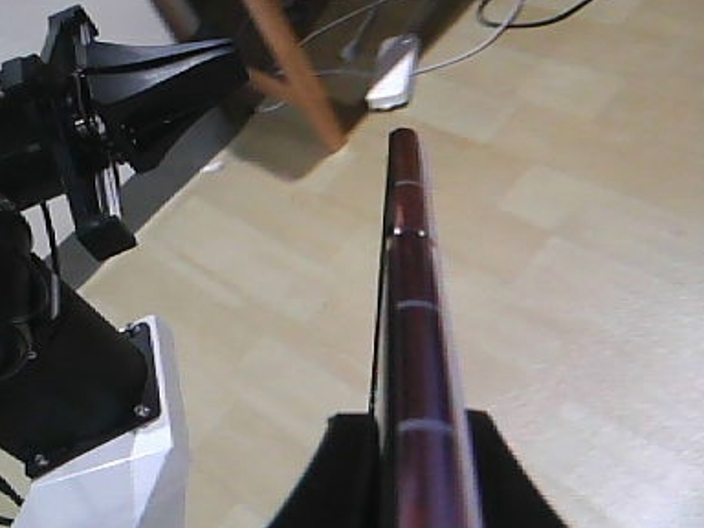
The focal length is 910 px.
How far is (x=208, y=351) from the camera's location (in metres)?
1.636

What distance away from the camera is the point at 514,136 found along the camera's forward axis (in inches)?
66.03

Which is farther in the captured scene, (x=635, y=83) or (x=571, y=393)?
(x=635, y=83)

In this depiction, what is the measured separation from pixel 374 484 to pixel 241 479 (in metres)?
1.392

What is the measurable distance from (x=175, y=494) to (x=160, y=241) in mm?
1362

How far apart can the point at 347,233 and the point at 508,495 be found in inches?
62.74

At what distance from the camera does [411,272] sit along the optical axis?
14.1 cm

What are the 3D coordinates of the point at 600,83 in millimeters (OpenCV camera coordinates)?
(467, -340, 1678)

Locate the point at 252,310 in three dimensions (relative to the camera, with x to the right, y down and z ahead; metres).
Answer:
(-0.181, 0.086, 1.655)

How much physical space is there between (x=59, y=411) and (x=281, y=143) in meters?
1.460

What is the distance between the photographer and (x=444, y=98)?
1818 mm

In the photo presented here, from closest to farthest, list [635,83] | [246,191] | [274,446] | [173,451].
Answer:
[173,451] → [274,446] → [635,83] → [246,191]

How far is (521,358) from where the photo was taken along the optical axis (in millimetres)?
1379

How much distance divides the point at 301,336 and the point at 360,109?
563mm

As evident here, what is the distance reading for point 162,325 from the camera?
0.615 m

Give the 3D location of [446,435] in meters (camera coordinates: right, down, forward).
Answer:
(0.011, 0.020, 0.104)

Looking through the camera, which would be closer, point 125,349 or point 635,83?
point 125,349

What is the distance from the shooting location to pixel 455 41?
191.6cm

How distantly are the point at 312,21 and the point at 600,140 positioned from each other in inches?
33.66

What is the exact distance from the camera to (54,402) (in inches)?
19.49

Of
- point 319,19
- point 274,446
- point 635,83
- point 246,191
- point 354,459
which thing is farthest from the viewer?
point 319,19

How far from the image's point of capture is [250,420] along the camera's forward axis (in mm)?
1504
